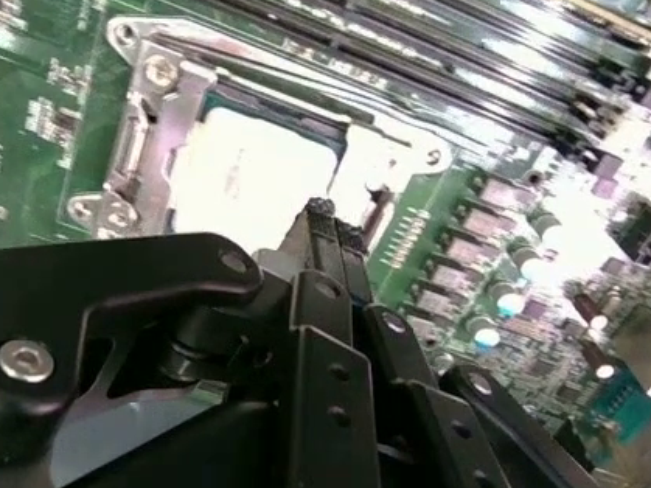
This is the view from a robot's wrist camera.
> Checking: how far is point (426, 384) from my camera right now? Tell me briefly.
It's about 10.7 cm away.
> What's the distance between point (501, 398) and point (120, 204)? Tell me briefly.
Somewhere around 12.3 cm.
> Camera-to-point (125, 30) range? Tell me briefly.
16.7 cm or so.
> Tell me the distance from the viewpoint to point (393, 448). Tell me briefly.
It's about 9.3 cm away.
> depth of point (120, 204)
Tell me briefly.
Roughly 18.4 cm.
